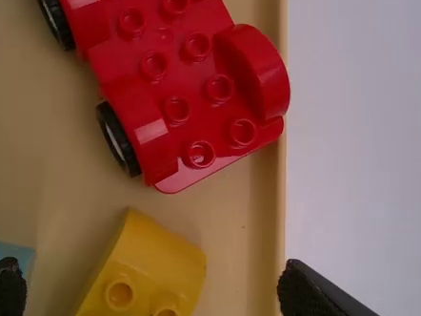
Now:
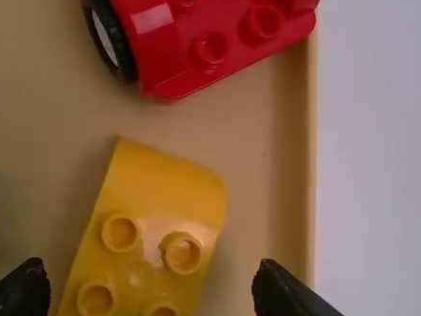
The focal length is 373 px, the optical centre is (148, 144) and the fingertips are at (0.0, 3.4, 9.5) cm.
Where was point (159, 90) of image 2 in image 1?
[158, 187]
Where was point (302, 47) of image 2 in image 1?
[273, 145]
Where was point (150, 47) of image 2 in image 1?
[150, 153]
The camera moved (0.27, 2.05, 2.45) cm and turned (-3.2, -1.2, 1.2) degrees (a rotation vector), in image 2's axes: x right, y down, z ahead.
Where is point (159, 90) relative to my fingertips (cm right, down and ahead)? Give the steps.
Match in image 1: (158, 187)
Lens distortion: small
Without the rotation = (158, 187) rotated by (3.2, 1.2, -1.2) degrees = (166, 166)
Parallax in y = 166 - 90 = 76 px
Pixels from centre = 166 - 144 = 22 px
Depth = (focal length * move down - pixels from centre * move ahead) / parallax = (373 * 2.05 - 22 * 2.45) / 76 = (764.65 - 53.9) / 76 = 710.75 / 76 = 9.4 cm
Right of the camera = (x - centre x) * depth / focal length = (159 - 148) * 9.4 / 373 = 0.3 cm
Down from the camera = (y - centre y) * depth / focal length = (90 - 144) * 9.4 / 373 = -1.4 cm
From the fingertips = (right, down, depth) - fingertips = (0.3, -1.4, 9.4) - (0.0, 3.4, 9.5) = (0.3, -4.8, -0.1) cm
Between the fingers? no
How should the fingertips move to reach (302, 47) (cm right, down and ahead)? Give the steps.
Match in image 1: (273, 145)
Lens distortion: small
Without the rotation = (273, 145) rotated by (3.2, 1.2, -1.2) degrees = (282, 121)
Parallax in y = 121 - 47 = 74 px
Pixels from centre = 121 - 144 = -23 px
Depth = (focal length * move down - pixels from centre * move ahead) / parallax = (373 * 2.05 - (-23) * 2.45) / 74 = (764.65 - (-56.35)) / 74 = 821 / 74 = 11.1 cm
Right of the camera = (x - centre x) * depth / focal length = (302 - 148) * 11.1 / 373 = 4.6 cm
Down from the camera = (y - centre y) * depth / focal length = (47 - 144) * 11.1 / 373 = -2.9 cm
From the fingertips = (right, down, depth) - fingertips = (4.6, -2.9, 11.1) - (0.0, 3.4, 9.5) = (4.6, -6.3, 1.6) cm
Between the fingers? no
